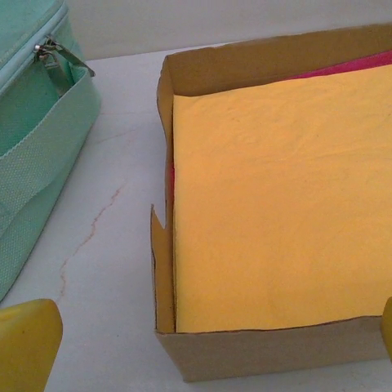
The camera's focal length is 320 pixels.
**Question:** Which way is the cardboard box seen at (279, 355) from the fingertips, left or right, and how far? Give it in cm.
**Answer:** About 2.3 cm right, I think.

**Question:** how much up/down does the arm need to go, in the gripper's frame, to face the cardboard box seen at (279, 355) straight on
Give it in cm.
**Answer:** You need 3.3 cm down.

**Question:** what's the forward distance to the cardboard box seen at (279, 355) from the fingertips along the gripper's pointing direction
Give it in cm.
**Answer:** Close to 1.2 cm.

